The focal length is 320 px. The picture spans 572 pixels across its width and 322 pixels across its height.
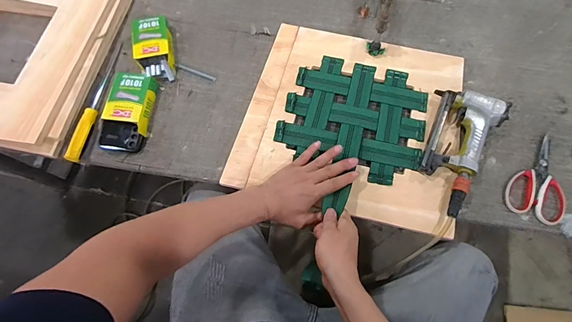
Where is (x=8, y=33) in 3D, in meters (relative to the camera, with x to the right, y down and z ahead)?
(-0.636, -0.292, 0.801)

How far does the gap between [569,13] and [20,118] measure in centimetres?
122.5

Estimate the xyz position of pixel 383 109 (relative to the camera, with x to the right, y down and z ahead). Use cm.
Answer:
(20.2, -10.7, 65.7)

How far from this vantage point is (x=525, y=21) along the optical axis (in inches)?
28.83

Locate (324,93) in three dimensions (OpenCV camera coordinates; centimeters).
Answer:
(8.2, -14.3, 68.2)

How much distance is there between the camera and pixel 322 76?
2.299ft

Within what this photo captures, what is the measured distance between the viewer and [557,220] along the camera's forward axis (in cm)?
55.4

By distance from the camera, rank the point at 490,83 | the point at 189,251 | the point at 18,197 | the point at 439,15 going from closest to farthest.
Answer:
the point at 189,251, the point at 490,83, the point at 439,15, the point at 18,197

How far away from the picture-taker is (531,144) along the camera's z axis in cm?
61.8

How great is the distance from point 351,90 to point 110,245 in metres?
0.513

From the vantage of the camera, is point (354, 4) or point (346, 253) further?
point (354, 4)

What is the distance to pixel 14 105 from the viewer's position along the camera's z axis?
0.682 metres

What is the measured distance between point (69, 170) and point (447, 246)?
4.121 feet

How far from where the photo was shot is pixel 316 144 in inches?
23.81

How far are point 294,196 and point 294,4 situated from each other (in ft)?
1.627

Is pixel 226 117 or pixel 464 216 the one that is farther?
pixel 226 117

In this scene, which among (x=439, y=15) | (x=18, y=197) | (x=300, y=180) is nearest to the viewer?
(x=300, y=180)

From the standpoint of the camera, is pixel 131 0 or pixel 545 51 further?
pixel 131 0

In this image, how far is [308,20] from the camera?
76.8 cm

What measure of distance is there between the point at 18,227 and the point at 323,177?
4.064 ft

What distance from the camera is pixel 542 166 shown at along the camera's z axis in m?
0.595

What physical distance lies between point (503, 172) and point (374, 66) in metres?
0.338

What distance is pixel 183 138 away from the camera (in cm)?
68.4
